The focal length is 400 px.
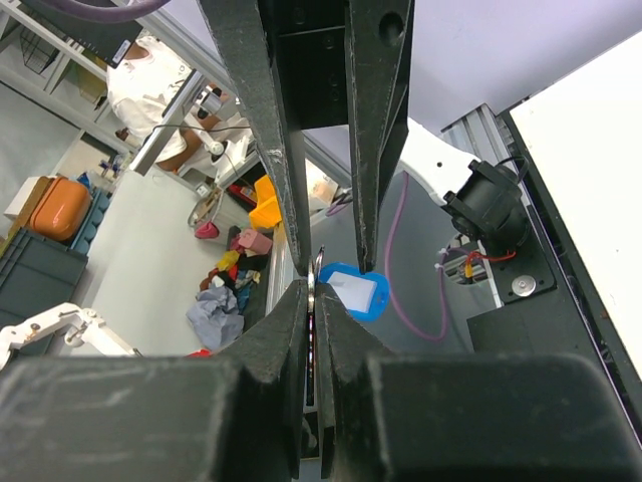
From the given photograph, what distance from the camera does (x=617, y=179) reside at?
0.494m

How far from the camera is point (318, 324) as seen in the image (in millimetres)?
104

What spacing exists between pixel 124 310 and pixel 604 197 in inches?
90.13

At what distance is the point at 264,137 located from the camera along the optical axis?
13.5cm

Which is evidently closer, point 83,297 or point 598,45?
point 598,45

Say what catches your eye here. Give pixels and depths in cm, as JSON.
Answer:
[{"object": "orange case", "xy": [55, 206], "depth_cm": 206.3}]

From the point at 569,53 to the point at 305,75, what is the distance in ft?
2.217

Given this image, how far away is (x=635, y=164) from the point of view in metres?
0.488

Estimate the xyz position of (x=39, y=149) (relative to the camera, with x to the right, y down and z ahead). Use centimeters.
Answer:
(-177.5, -57.5, 248.1)

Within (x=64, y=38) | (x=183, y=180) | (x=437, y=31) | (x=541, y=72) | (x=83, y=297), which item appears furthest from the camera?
(x=183, y=180)

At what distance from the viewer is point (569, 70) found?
2.171 feet

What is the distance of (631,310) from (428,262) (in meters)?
0.274

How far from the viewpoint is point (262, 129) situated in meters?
0.135

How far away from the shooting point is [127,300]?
7.370ft

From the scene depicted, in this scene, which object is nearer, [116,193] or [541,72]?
[541,72]

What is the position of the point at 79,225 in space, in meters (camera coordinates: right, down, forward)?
(-1.352, -0.081, 2.213)

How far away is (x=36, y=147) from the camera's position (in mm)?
2476

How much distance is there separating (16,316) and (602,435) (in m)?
2.167
